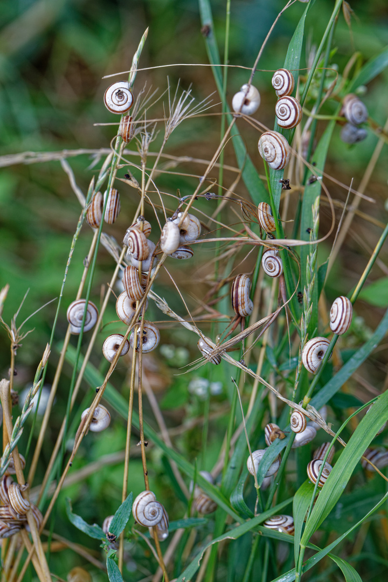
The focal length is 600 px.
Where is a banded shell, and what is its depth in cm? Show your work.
Pixel: (275, 150)
Endpoints: (265, 131), (283, 167)
Span in the image = sqrt((283 - 265)**2 + (167 - 131)**2) = 40 px
Real span ~ 1.4 cm
Distance = focal length * real span / span in the image = 600 * 1.4 / 40 = 21.0 cm
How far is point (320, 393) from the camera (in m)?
0.236
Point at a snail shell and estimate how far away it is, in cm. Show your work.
Pixel: (241, 296)
Endpoints: (240, 275), (243, 317)
Span in the image = sqrt((243 - 240)**2 + (317 - 275)**2) = 42 px
Real span ~ 1.5 cm
Distance = focal length * real span / span in the image = 600 * 1.5 / 42 = 21.4 cm
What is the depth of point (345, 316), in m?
0.204
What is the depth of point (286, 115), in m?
0.204
